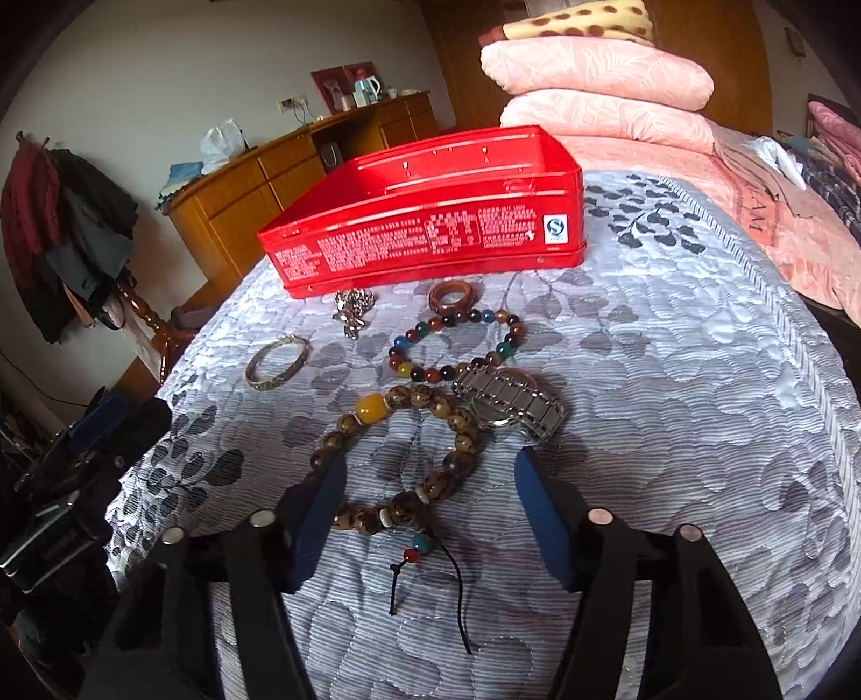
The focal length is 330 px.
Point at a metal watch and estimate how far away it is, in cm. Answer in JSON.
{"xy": [503, 397], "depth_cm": 13.5}
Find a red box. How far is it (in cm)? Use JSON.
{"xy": [485, 200], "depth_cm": 18.2}
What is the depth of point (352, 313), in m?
0.22
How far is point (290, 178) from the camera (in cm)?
143.1
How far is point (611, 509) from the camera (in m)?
0.10
